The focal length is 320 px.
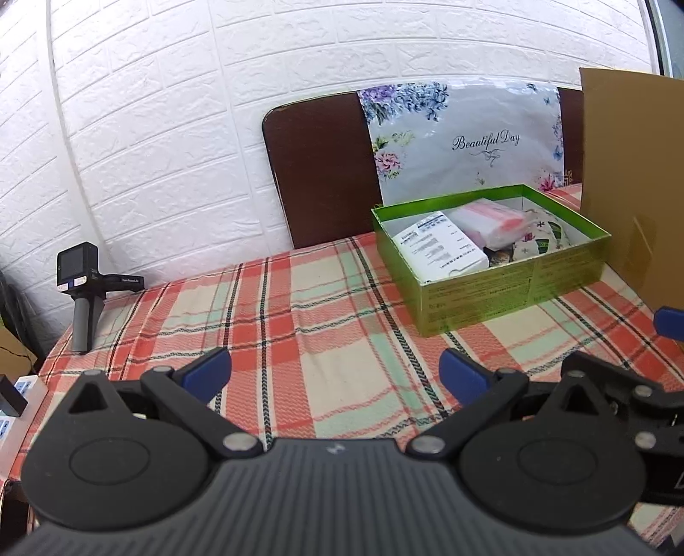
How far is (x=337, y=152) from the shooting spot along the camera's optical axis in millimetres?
498

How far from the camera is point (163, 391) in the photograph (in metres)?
0.077

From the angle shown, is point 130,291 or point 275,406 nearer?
point 275,406

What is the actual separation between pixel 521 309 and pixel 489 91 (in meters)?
0.430

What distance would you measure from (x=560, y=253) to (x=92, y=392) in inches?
15.11

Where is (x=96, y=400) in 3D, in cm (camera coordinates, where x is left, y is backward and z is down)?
(7.1, -7.1, 3.8)

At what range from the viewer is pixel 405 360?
0.959ft

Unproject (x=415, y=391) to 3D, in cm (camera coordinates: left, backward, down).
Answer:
(-7.2, -25.8, 10.0)

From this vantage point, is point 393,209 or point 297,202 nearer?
point 393,209

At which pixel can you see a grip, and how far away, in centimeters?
(79, 294), 40.5 centimeters

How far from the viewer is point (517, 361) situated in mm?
255

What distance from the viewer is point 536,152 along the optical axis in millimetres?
546

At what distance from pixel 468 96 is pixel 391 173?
0.711 feet

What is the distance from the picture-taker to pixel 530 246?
340 millimetres

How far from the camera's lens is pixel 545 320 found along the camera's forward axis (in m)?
0.289

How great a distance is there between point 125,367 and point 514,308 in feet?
1.566

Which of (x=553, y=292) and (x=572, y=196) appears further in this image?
(x=572, y=196)

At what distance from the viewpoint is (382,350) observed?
310 millimetres
